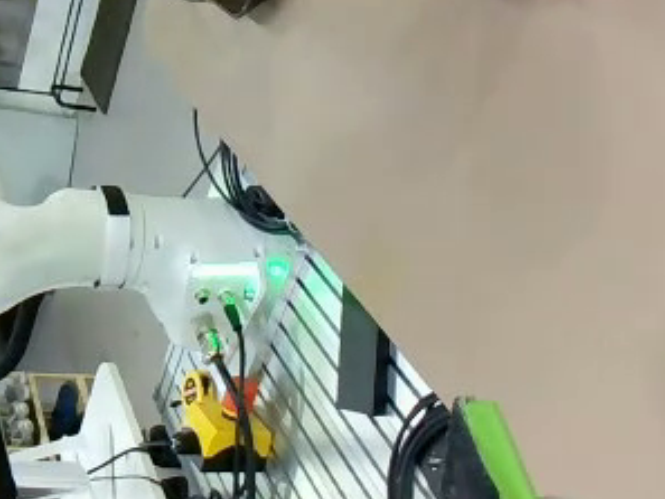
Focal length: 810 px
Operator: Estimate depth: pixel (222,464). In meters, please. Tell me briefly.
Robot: From where the picture was taken, pixel (222,464) is about 0.881 m away.
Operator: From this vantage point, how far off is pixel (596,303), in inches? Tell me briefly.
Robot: The estimated depth of pixel (596,303) from the camera is 15.0 in.
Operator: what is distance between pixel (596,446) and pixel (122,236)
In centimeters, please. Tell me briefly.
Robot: The distance from pixel (596,446) to pixel (122,236) is 61.3 cm.
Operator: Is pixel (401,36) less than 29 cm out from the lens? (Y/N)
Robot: N
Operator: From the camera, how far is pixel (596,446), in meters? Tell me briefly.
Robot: The distance from the camera to pixel (596,446) is 0.373 m.
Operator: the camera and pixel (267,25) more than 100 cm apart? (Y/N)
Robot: N
